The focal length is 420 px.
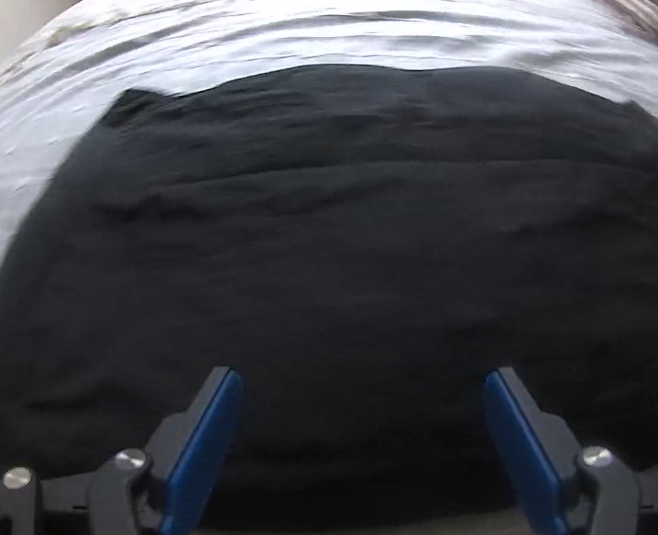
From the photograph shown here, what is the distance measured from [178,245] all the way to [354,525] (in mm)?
193

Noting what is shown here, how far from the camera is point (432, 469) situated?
0.554 ft

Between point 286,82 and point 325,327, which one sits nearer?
point 325,327

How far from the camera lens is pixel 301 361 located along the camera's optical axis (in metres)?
0.200

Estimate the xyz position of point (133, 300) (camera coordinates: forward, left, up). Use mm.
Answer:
(240, 121, -20)

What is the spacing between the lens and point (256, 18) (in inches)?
22.90

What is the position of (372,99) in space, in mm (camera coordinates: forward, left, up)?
(344, -36, 145)

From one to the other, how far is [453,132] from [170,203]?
0.713ft

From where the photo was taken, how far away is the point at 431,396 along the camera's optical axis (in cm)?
18.3

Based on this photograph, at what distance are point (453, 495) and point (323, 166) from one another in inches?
8.51

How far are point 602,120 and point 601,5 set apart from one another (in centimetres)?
75.7

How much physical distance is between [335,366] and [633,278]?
0.189 m

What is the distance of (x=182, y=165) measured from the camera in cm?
31.0

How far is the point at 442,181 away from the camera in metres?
0.266

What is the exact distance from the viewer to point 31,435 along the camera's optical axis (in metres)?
0.181

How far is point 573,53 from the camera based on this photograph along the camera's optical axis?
0.515m

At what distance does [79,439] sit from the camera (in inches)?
7.21

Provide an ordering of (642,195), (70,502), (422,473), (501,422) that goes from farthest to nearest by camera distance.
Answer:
(642,195), (422,473), (501,422), (70,502)

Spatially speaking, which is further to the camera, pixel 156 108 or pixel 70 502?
pixel 156 108

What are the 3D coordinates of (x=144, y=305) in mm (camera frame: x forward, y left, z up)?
(237, 111, -22)

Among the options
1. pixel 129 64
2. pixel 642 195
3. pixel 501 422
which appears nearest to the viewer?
pixel 501 422

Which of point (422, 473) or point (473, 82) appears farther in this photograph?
point (473, 82)

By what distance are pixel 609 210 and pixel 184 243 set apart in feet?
0.944
